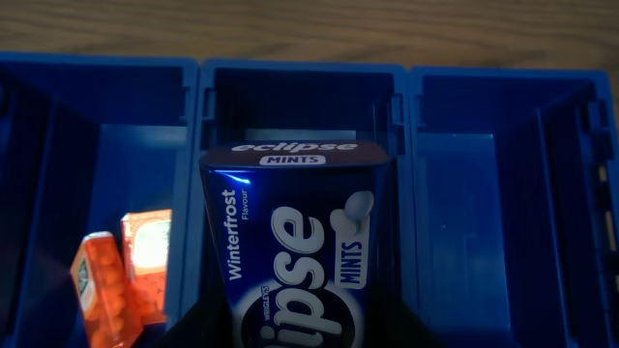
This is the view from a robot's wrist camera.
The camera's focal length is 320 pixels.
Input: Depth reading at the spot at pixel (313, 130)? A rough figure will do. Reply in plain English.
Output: The distance between the lens and the spot at pixel (313, 130) is 22 cm.
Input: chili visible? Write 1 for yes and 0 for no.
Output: 0
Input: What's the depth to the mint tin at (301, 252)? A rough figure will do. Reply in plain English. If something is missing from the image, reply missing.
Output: The mint tin at (301, 252) is at a depth of 7 cm.
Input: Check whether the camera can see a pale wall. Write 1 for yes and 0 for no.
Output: 0
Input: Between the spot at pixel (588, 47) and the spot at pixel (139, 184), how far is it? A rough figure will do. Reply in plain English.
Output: From the spot at pixel (139, 184) to the spot at pixel (588, 47) it is 36 cm.
